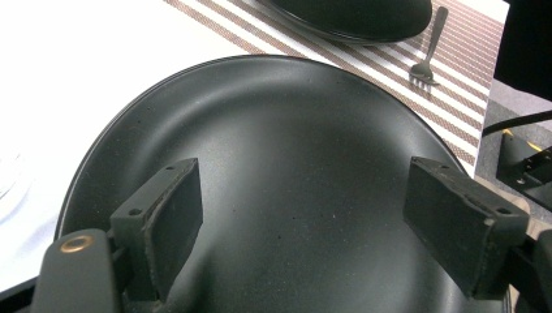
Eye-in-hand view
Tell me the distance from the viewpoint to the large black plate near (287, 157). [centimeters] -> roughly 17.4 cm
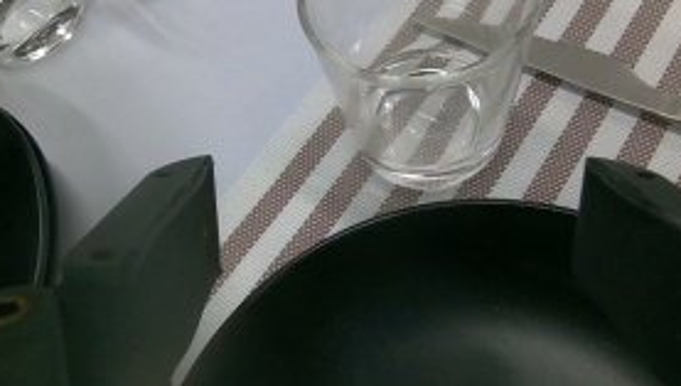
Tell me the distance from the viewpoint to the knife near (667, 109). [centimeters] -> roughly 20.9 cm
